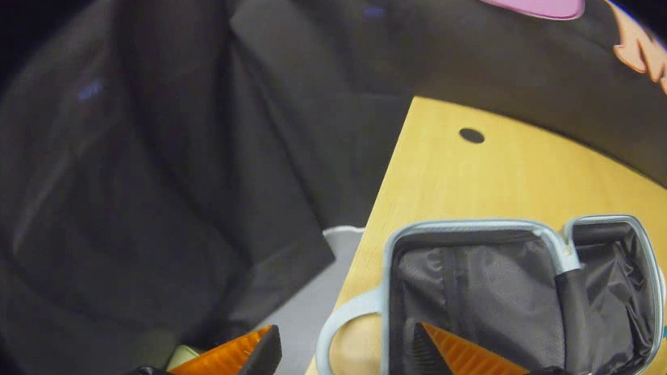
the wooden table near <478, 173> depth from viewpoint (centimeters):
37.1
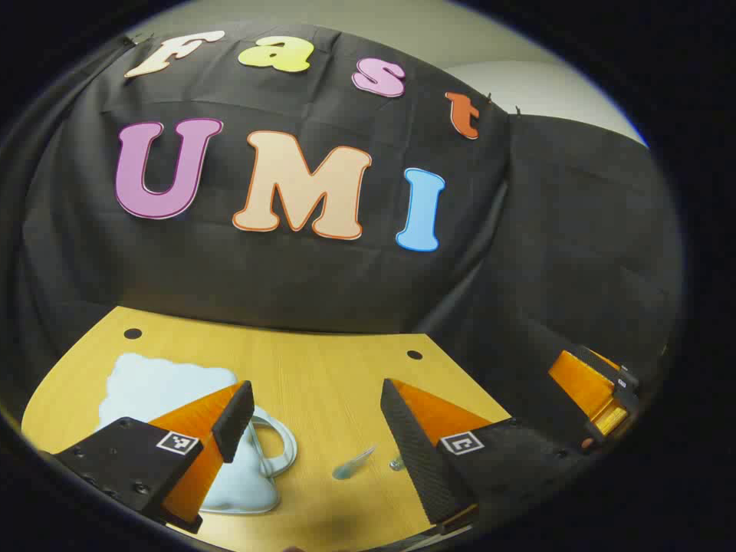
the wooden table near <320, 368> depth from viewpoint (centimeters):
56.1
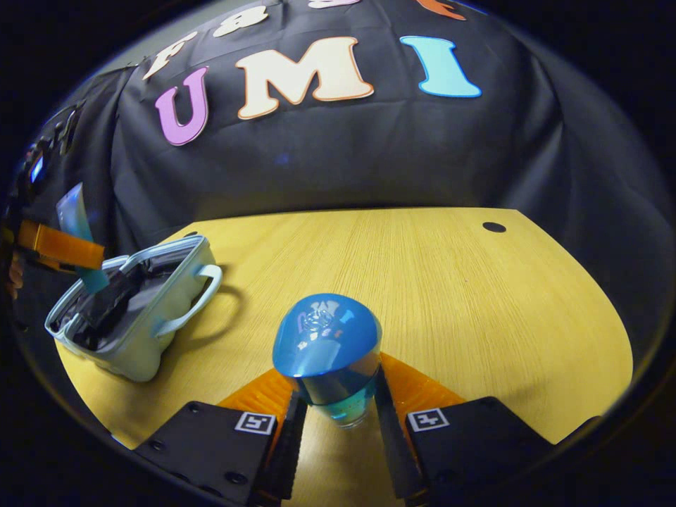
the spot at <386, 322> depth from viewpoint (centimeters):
24.3
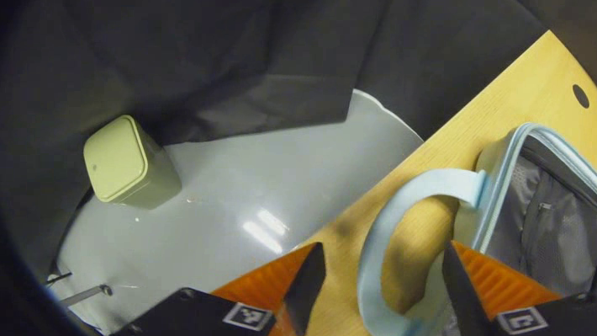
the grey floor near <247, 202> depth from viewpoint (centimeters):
93.1
